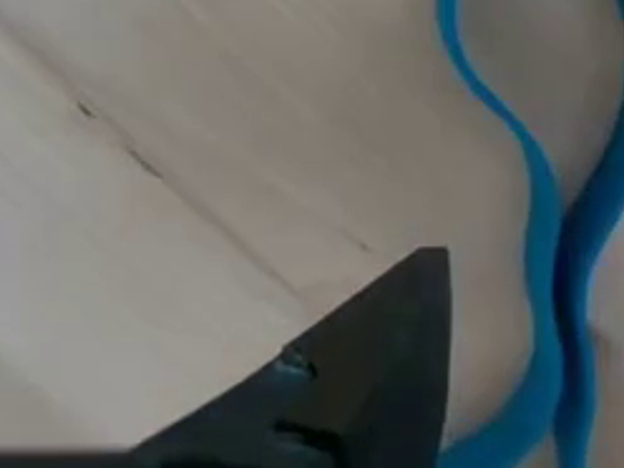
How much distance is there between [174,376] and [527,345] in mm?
71

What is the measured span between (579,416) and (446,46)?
85mm

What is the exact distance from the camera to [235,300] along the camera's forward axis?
169 millimetres

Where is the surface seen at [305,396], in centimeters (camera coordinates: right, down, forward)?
(0.0, 1.3, 6.9)

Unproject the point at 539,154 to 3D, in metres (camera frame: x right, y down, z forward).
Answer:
(0.044, -0.015, 0.156)

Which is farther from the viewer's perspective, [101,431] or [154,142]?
[101,431]

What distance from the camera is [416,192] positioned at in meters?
0.160

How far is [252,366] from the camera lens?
6.87 inches

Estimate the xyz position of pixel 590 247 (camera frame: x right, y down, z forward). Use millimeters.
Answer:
(56, 3, 161)

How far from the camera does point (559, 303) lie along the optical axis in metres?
0.167

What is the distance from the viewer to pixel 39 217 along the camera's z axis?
165mm

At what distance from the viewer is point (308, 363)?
0.246 ft

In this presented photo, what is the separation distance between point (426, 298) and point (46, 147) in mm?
95

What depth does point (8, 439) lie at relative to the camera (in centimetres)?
18.1

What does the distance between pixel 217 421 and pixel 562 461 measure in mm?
134

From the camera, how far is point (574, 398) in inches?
6.81

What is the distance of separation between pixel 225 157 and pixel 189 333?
37 mm

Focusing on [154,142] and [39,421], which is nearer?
[154,142]

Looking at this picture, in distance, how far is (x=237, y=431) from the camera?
0.215 feet
